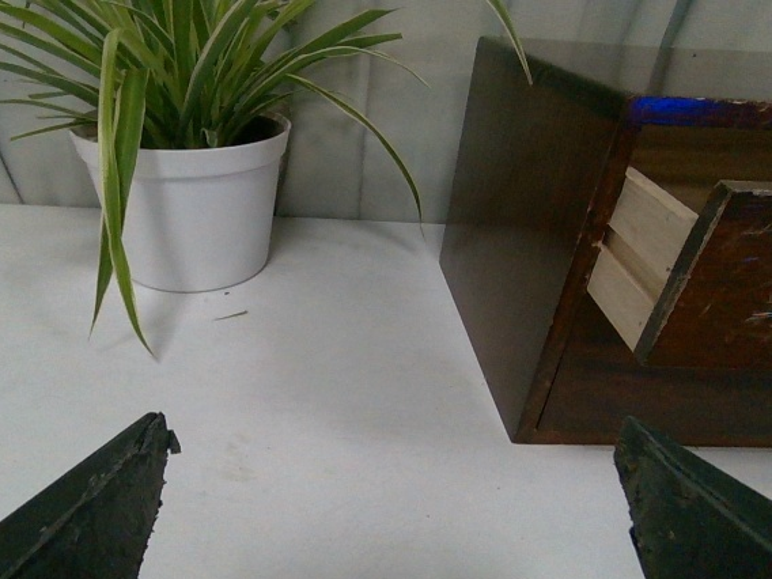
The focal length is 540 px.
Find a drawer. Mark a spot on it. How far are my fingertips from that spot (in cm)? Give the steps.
Where the fingertips would meet: at (391, 431), depth ≈ 10.2 cm
Drawer: at (680, 282), depth ≈ 20.4 cm
Forward = object depth - fingertip depth = 20.4 - 10.2 = 10.2 cm
Right of the fingertips ≈ 12.0 cm
Down from the fingertips ≈ -3.8 cm
Straight-line distance = √(forward² + right² + down²) = √(10.2² + 12.0² + (-3.8)²) = 16.2 cm
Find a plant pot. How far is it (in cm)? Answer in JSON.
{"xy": [199, 214], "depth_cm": 43.0}
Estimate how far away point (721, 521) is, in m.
0.074
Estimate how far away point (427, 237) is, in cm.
61.0
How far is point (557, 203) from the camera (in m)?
0.288
